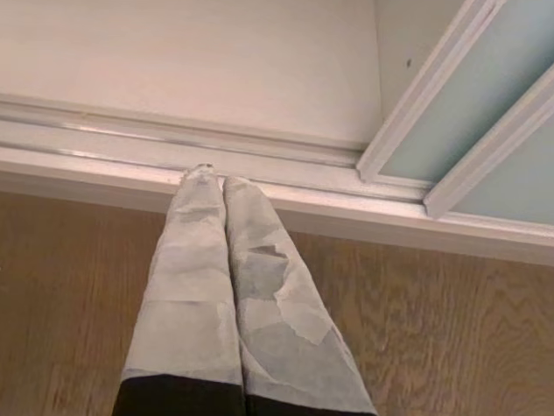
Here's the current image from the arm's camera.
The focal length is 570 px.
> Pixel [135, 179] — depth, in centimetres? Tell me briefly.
Its depth is about 70.6 cm.
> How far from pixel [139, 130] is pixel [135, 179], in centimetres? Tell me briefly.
I'd say 7.2 cm.
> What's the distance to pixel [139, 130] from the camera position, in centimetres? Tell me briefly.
The camera is 73.2 cm from pixel [139, 130].
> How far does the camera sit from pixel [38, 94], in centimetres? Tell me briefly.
Somewhere near 71.6 cm.
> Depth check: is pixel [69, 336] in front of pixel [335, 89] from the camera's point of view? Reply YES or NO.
YES
